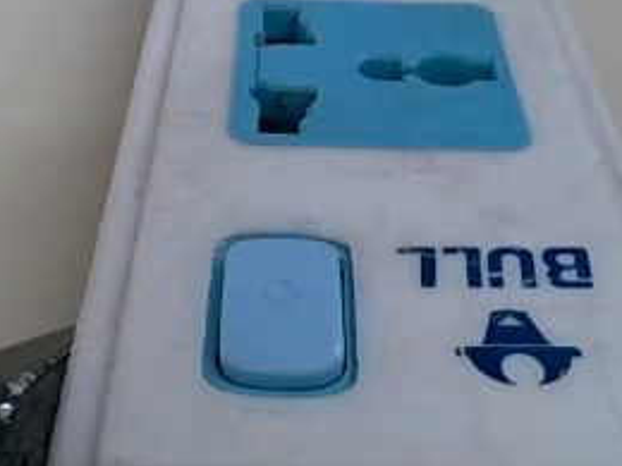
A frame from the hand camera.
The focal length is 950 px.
Which way, right or left, would the pale blue switch travel in the picture if someone kicked it straight away from the power strip?
Answer:
Left.
Would sliding the pale blue switch a little leftward in the image bring it nearer to the power strip?
Answer:
No.
